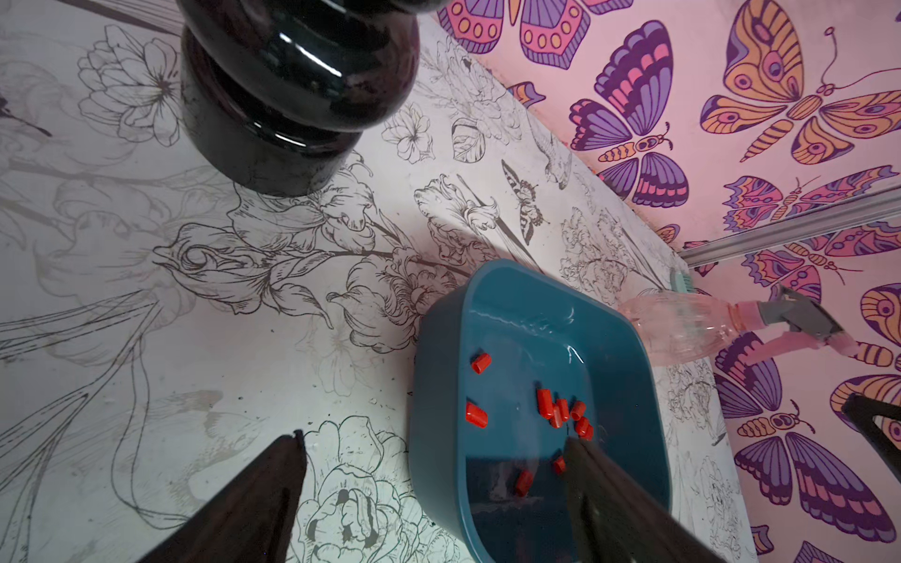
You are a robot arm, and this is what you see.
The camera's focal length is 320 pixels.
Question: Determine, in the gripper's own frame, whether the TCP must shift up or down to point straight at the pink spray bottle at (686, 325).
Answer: down

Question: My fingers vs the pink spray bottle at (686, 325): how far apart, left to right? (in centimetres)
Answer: 29.6 centimetres right

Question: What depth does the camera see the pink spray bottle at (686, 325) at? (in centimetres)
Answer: 37.0 centimetres

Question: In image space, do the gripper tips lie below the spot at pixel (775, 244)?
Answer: yes

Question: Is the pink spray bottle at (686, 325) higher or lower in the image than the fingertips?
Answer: higher

